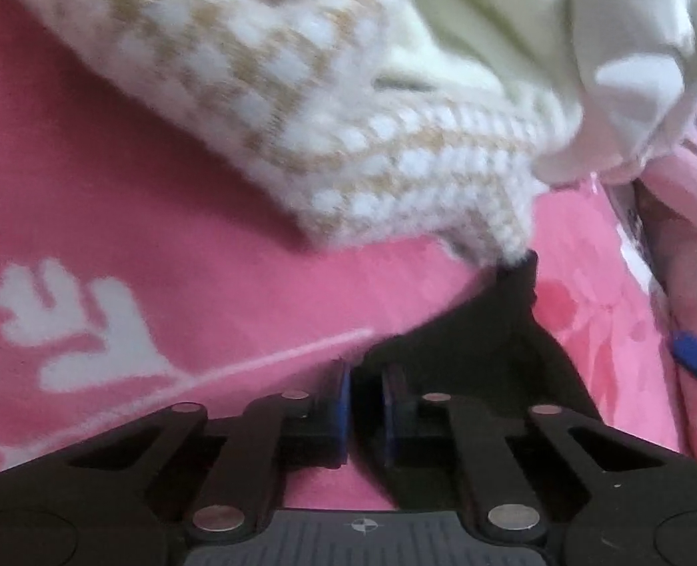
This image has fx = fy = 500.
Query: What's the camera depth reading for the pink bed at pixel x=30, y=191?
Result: 10.8 cm.
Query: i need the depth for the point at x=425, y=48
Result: 18.3 cm.
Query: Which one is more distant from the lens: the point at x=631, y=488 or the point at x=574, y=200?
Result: The point at x=574, y=200.
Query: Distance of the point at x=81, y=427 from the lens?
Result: 9.9 cm.
